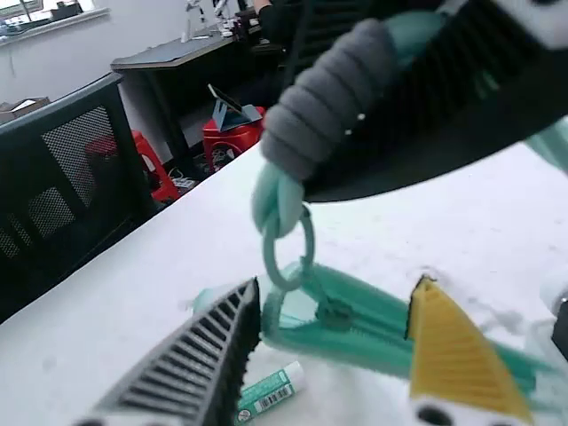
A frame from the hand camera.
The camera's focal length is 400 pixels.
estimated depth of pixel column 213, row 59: 205.7 cm.
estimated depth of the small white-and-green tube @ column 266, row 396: 29.9 cm.
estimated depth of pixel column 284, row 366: 31.4 cm.
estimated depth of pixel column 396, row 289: 36.3 cm.
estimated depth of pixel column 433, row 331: 10.2 cm.
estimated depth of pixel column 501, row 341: 29.9 cm.
